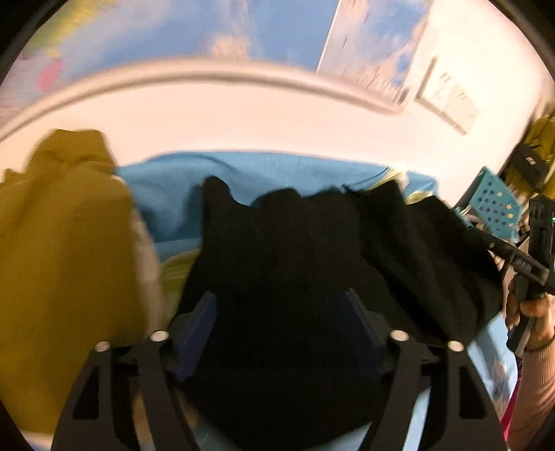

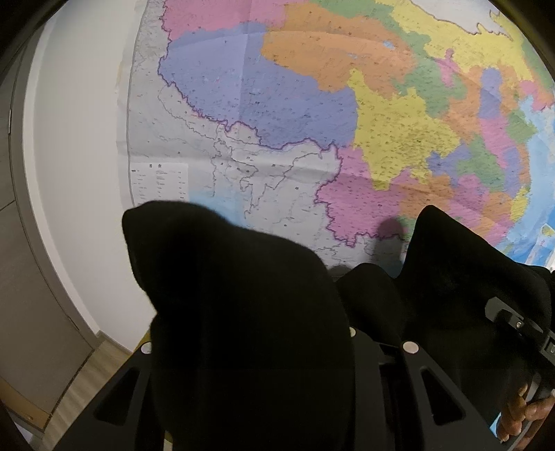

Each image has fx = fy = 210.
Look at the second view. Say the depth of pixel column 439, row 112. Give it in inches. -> Around 6.1 inches.
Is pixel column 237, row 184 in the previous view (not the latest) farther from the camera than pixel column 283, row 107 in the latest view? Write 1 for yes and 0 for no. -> 1
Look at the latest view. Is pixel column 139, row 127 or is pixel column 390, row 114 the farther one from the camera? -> Pixel column 139, row 127.
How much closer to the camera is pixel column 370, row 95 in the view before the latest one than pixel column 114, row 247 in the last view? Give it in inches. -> 7.1 inches.
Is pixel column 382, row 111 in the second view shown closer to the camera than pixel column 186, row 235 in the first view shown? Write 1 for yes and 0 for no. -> 1
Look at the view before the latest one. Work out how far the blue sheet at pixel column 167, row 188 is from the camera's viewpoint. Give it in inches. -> Around 8.0 inches.
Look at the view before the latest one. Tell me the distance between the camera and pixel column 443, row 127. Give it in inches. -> Around 10.9 inches.
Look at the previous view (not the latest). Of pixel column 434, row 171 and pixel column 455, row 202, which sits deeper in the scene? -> Pixel column 455, row 202.
